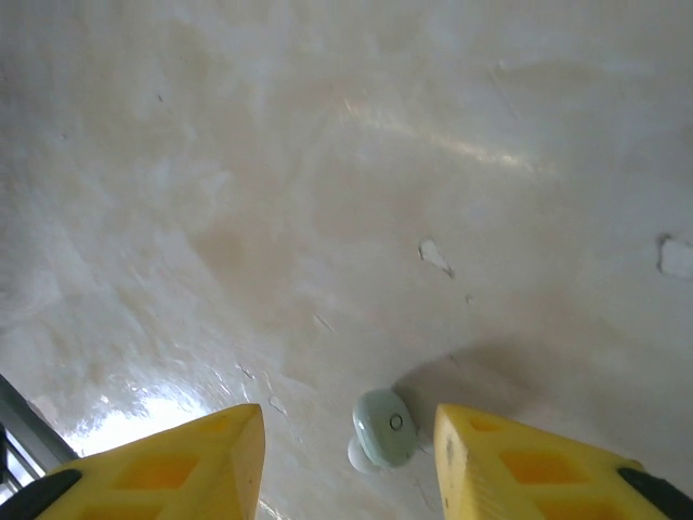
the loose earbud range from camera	0.116 metres
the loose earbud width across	0.016 metres
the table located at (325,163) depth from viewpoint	0.122 metres
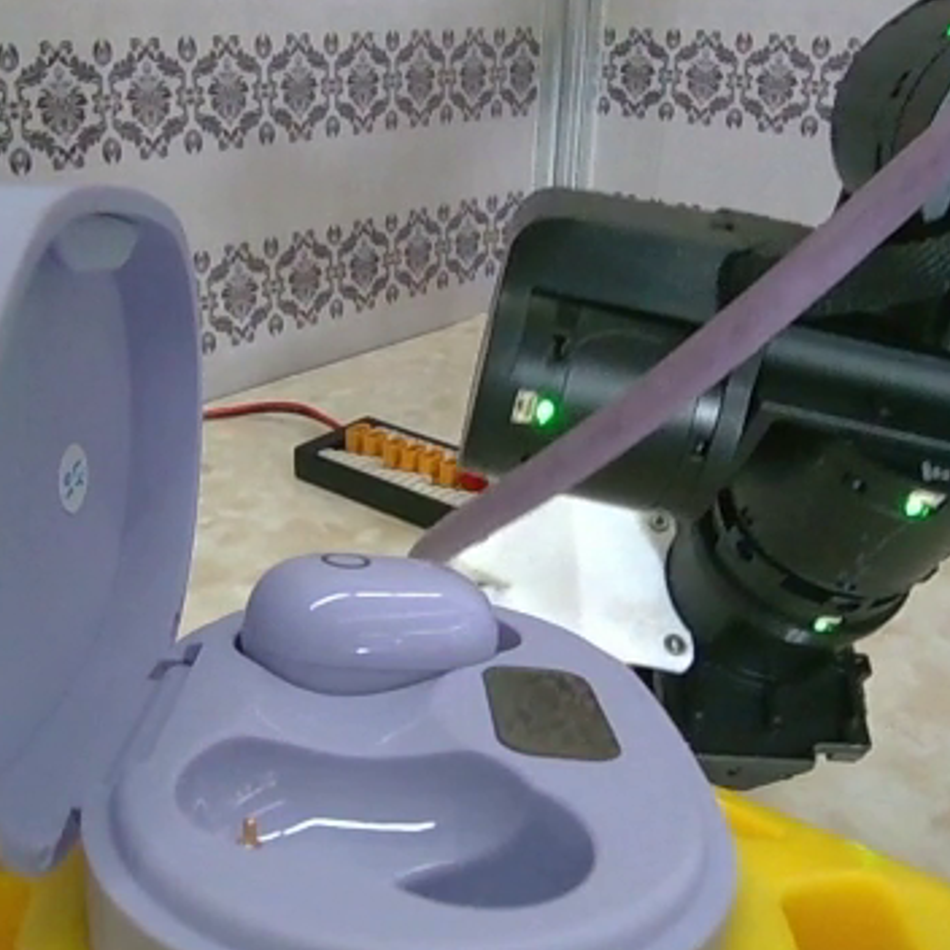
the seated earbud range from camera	0.082 metres
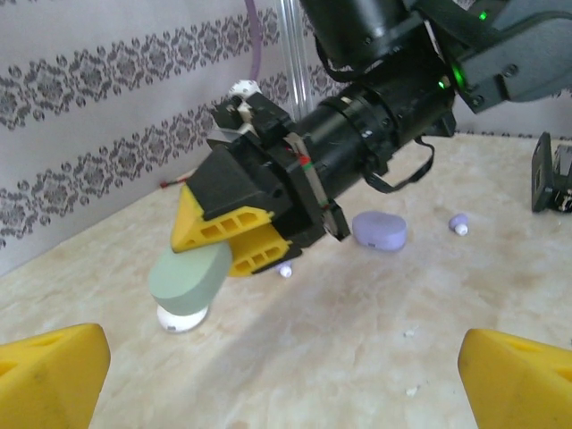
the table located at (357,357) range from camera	0.277 metres
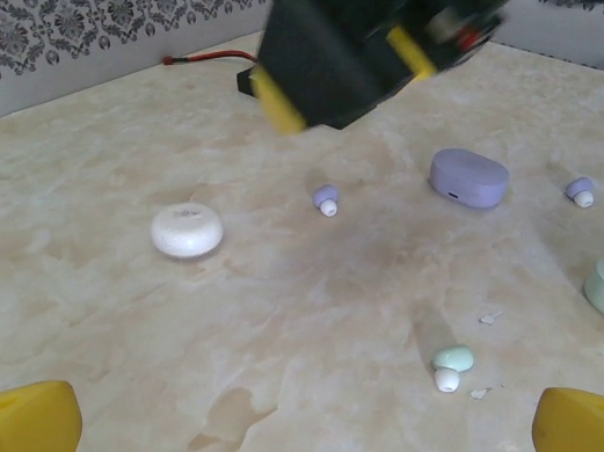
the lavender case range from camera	0.337 metres
